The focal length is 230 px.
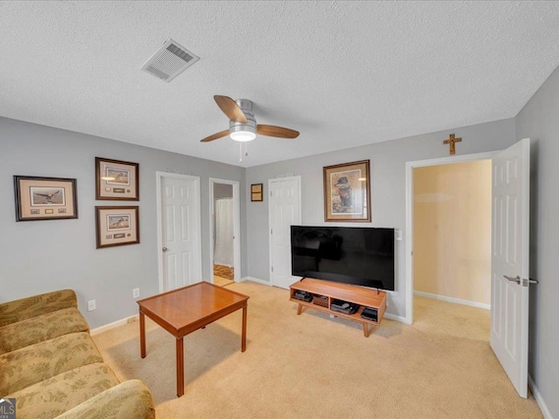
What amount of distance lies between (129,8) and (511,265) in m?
3.03

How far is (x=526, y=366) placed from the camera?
1779mm

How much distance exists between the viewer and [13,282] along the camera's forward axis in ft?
6.59

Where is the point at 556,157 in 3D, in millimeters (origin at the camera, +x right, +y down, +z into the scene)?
(1765, -334, 1559)

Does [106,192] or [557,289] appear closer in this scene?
[557,289]

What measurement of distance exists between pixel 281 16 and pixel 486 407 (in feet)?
9.19

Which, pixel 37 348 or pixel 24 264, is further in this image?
pixel 24 264

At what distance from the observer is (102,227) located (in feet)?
8.50

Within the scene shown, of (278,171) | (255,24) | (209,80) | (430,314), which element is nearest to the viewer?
(255,24)

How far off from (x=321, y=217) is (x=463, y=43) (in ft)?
8.41

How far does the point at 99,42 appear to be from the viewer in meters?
1.13

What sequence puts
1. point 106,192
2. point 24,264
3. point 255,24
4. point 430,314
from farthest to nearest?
point 430,314 → point 106,192 → point 24,264 → point 255,24

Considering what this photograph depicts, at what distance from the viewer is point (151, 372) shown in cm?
195

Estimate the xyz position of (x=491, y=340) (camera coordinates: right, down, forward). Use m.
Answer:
(2.09, 1.31, 2.38)

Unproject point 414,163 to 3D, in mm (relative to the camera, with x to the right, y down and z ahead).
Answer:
(1623, -563, 2863)

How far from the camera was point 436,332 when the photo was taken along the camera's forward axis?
107 inches

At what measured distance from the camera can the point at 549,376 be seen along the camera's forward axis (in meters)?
1.62

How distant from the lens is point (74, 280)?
238 cm

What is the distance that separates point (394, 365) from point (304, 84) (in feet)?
8.28

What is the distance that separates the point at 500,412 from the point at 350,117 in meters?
2.52

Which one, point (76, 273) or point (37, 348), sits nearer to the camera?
point (37, 348)

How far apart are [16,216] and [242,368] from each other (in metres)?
2.58

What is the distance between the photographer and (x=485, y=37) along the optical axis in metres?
1.23
